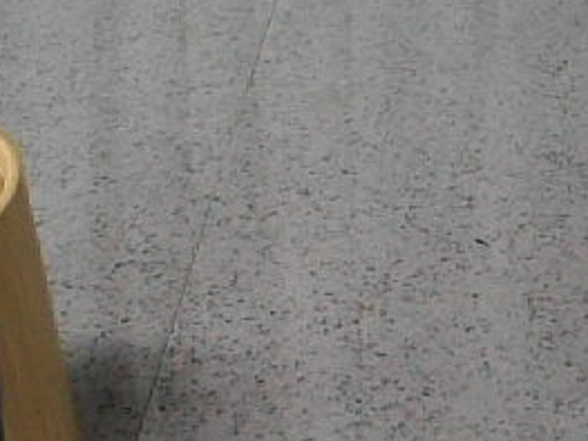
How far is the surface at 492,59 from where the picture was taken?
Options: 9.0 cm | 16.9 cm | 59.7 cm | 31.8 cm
59.7 cm

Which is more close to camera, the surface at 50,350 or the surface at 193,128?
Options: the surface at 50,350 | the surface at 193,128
the surface at 50,350

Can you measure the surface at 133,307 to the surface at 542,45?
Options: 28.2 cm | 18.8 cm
28.2 cm

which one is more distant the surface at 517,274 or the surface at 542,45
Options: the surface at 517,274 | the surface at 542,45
the surface at 542,45

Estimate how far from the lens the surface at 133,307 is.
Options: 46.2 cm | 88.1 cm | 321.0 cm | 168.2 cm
46.2 cm

